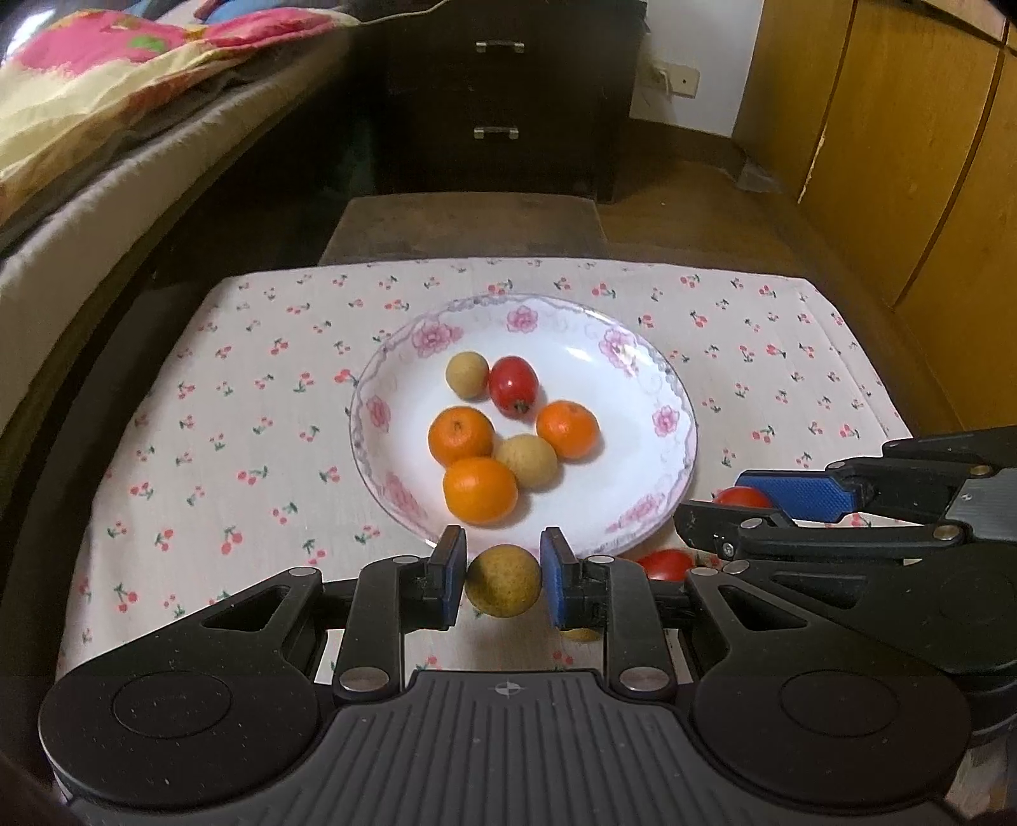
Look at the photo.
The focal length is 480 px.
- If the camera focused exactly on the tan round fruit @ (531, 460), would the small pale yellow round fruit @ (503, 577) be blurred because it lies behind the focus or in front of the focus?
- in front of the focus
- Is the sign of range_to(the tan round fruit @ (531, 460)) minus range_to(the small pale yellow round fruit @ (503, 577)) positive or negative?
- positive
